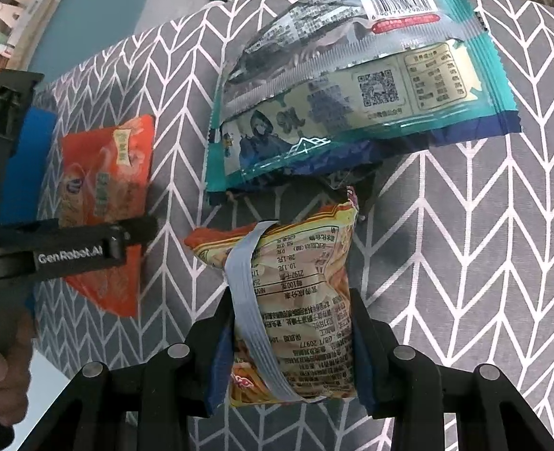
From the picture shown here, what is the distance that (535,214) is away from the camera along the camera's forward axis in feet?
0.413

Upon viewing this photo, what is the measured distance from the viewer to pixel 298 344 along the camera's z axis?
3.57 inches

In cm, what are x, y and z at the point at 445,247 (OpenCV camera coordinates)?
(9.5, 1.2, 14.6)

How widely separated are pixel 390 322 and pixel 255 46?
0.582ft

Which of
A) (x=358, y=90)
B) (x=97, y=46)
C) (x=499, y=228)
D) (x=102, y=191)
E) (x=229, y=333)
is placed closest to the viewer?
(x=229, y=333)

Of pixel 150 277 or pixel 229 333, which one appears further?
pixel 150 277

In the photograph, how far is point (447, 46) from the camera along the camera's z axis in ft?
0.294

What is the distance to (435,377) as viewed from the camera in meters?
0.061

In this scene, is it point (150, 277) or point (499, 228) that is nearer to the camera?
point (499, 228)

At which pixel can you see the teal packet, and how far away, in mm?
(351,72), 113 mm

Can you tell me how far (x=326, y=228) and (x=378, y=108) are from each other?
0.057 meters

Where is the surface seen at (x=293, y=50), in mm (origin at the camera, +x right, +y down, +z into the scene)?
(7, -89, 131)

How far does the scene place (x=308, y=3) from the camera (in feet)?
0.399

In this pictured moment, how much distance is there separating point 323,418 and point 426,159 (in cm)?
17.7

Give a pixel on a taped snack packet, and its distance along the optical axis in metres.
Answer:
(294, 297), 0.091 metres

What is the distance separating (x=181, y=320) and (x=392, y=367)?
0.172 m

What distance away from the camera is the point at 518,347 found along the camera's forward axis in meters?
0.124

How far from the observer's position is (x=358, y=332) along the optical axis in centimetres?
8.8

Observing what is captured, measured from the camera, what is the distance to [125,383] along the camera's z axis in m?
0.067
